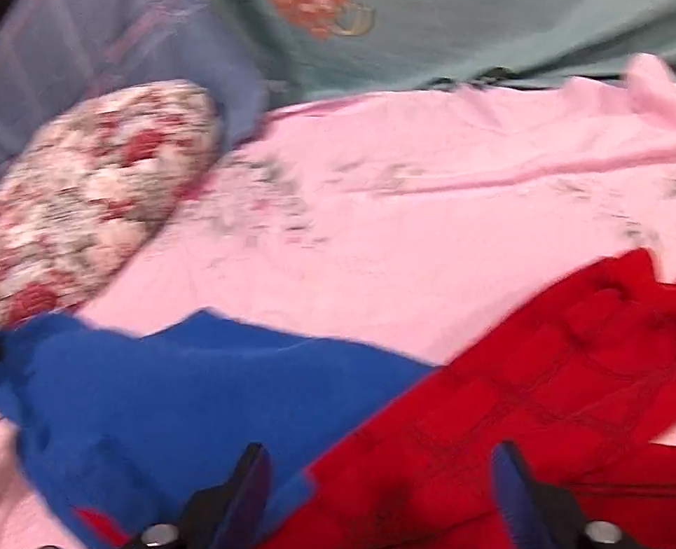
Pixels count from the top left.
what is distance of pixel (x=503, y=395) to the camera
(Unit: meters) 0.179 meters
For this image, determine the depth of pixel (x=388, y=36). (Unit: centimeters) 55.0 centimeters
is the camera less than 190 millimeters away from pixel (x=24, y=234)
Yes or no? No
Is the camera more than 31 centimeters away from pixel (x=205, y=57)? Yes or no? Yes
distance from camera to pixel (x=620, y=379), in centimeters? 16.3 centimeters
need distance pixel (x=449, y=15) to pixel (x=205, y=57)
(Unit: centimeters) 37.7 centimeters
